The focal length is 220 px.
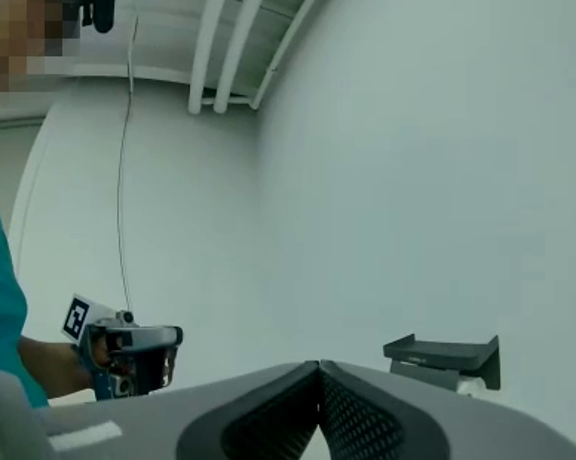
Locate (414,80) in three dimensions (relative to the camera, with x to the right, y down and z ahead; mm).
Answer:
(276, -357, 424)

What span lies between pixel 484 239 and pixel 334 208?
1.498 ft

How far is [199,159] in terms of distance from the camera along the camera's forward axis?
1440 mm

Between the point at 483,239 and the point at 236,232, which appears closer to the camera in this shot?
the point at 483,239

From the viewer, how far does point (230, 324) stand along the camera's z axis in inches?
45.46

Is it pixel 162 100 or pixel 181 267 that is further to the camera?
pixel 162 100

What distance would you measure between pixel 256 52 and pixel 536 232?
1910 mm

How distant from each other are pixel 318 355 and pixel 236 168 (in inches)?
49.11

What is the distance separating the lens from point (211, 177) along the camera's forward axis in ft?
4.684

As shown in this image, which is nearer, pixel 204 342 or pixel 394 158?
pixel 394 158

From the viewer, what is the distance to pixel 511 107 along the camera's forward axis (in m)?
0.236

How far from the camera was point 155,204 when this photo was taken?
124.7cm

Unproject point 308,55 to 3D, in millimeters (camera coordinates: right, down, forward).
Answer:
(66, -862, 977)

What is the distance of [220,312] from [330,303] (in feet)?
2.354

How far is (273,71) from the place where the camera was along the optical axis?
125.7 cm

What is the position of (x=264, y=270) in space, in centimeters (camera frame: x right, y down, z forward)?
(-13.8, 23.8, 131.7)

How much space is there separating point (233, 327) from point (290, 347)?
0.361m

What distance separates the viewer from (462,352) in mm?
238

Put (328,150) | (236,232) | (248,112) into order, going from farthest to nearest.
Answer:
(248,112) → (236,232) → (328,150)

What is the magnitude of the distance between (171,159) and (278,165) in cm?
71.8

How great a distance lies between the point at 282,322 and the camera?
1038mm

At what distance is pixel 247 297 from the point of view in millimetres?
1239

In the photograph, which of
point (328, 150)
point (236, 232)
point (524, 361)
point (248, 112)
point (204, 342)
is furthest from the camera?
point (248, 112)
